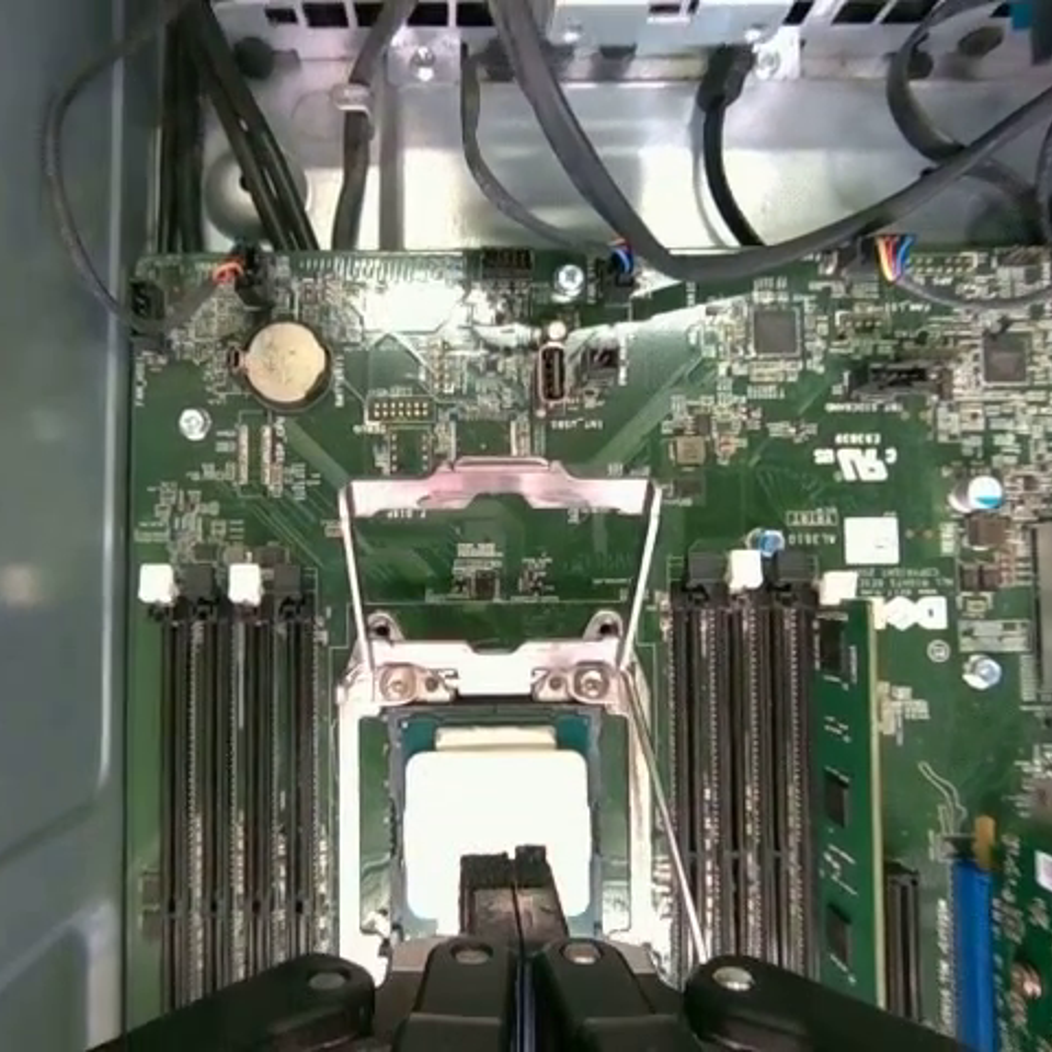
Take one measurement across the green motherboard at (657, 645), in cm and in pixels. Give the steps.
Physical size: about 22.5 cm
Opposite edges: (127, 632), (1038, 656)
Apparent size = sqrt((1038 - 127)^2 + (656 - 632)^2) = 911 px
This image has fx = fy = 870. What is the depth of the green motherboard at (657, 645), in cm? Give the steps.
Depth = focal length * physical size / apparent size = 870 * 22.5 / 911 = 21.5 cm
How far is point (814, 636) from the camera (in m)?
0.21
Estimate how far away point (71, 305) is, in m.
0.19
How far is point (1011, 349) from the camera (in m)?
0.22
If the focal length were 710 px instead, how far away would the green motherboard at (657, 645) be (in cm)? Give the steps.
Depth = focal length * physical size / apparent size = 710 * 22.5 / 911 = 17.5 cm
